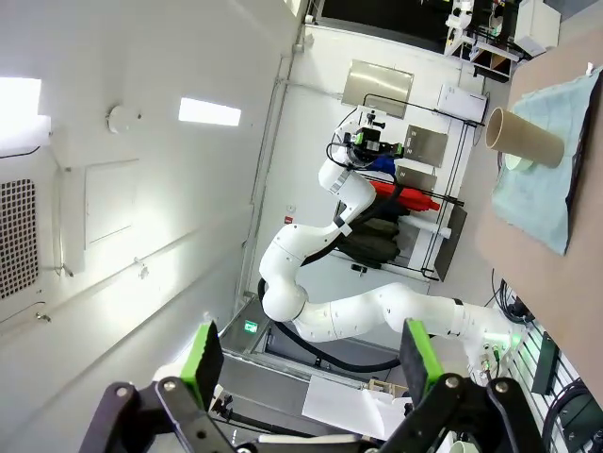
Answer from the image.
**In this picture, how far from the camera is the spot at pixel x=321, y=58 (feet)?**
12.8 feet.

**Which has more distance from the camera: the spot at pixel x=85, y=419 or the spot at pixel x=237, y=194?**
The spot at pixel x=237, y=194.

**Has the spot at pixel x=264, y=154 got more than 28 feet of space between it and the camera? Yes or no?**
No.

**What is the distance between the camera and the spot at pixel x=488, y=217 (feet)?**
3.0 feet.

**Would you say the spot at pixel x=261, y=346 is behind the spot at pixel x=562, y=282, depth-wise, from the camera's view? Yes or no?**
Yes.

